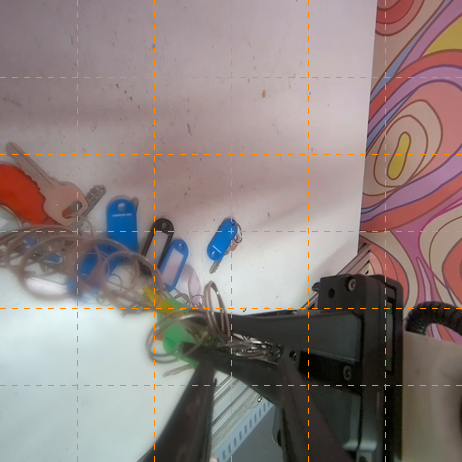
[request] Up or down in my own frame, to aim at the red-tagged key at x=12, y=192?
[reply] up
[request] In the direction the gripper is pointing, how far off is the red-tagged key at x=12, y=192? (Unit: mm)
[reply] 88
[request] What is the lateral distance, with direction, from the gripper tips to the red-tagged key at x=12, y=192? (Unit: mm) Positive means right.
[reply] -139
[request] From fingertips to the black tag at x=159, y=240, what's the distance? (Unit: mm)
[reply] 163
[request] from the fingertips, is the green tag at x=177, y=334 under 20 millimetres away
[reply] no
